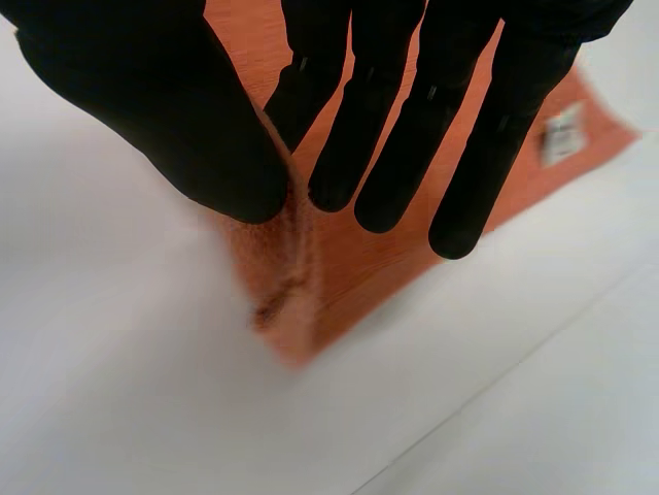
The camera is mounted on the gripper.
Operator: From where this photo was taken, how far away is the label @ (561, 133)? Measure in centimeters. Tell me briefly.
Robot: Looks like 29.1 centimeters.
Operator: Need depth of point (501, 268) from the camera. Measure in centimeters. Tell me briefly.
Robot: Its depth is about 24.2 centimeters.
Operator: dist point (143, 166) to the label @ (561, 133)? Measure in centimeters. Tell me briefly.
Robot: Roughly 28.0 centimeters.
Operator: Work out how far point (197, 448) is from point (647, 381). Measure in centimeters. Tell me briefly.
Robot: Just about 26.6 centimeters.
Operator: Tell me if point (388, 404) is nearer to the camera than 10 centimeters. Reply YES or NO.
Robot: NO
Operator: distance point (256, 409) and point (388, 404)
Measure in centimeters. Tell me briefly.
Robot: roughly 6.5 centimeters
